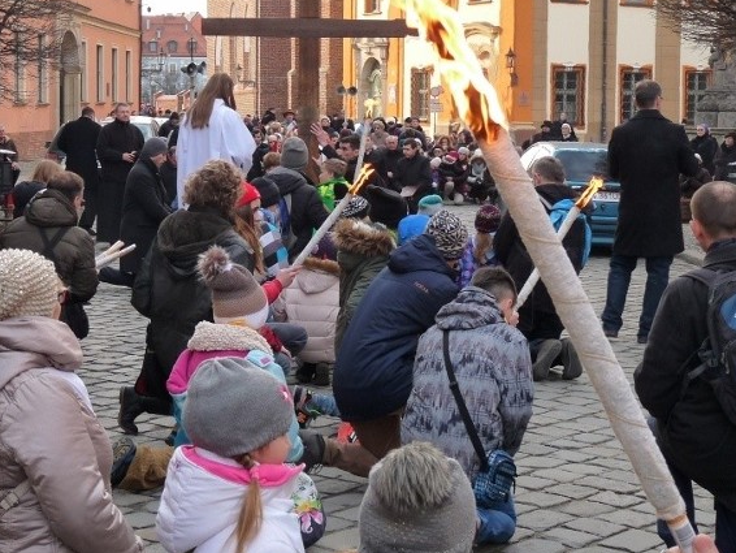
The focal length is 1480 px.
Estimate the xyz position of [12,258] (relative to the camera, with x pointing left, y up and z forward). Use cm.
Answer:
(95, 5, 395)

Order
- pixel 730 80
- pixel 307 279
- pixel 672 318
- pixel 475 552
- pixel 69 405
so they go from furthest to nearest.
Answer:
1. pixel 730 80
2. pixel 307 279
3. pixel 475 552
4. pixel 672 318
5. pixel 69 405

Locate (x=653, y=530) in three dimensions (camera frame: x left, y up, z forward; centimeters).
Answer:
(-128, -113, 665)

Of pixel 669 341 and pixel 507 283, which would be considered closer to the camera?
pixel 669 341

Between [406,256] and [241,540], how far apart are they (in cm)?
299

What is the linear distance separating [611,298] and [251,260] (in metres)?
4.81

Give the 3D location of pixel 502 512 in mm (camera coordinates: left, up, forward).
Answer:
(-564, -985, 6219)

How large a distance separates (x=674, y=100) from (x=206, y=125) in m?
48.7

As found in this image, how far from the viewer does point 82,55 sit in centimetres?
5287

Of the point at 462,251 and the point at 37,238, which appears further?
the point at 37,238

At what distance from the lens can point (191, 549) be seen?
3850 millimetres

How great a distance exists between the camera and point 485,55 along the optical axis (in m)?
54.2

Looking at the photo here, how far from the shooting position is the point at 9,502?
3718mm

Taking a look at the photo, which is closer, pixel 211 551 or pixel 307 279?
pixel 211 551

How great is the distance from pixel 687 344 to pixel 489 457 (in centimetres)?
118

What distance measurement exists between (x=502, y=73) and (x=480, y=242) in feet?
141

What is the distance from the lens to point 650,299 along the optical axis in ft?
36.9

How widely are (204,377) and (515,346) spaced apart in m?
2.35

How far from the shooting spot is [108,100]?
195ft

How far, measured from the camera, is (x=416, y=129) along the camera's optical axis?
33.1 meters

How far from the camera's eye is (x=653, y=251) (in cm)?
1144

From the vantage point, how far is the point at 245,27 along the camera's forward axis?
14.0 m

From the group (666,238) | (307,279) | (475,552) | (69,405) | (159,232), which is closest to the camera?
(69,405)
